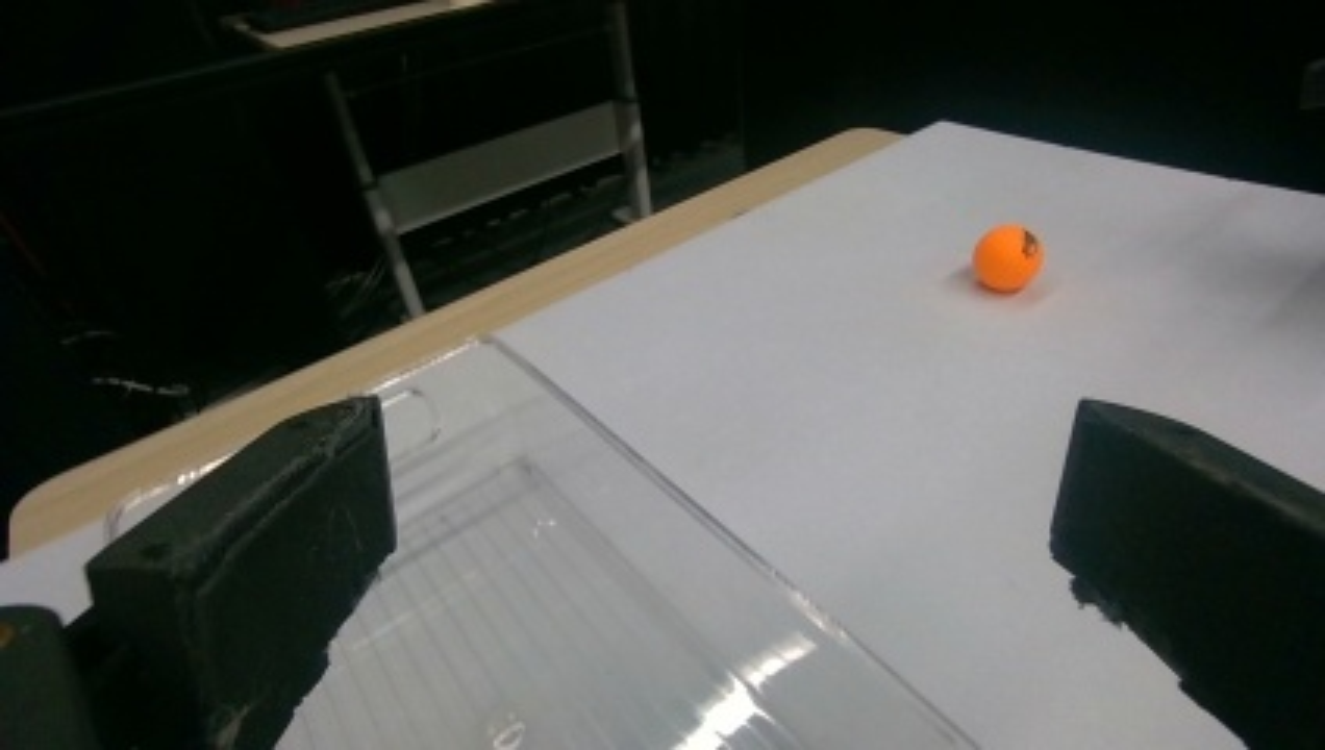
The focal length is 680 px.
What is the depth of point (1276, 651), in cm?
6.2
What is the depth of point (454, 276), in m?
1.950
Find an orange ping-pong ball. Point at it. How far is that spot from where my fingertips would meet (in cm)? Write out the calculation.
Where the fingertips would meet: pixel (720, 420), depth ≈ 11.4 cm
Orange ping-pong ball: pixel (1010, 251), depth ≈ 41.4 cm
Ahead = object depth − fingertip depth = 41.4 − 11.4 = 30.0 cm
Right of the fingertips ≈ 20.4 cm
Down from the fingertips ≈ -8.3 cm
Distance = √(ahead² + right² + down²) = √(30.0² + 20.4² + (-8.3)²) = 37.2 cm
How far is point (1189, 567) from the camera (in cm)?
6.9
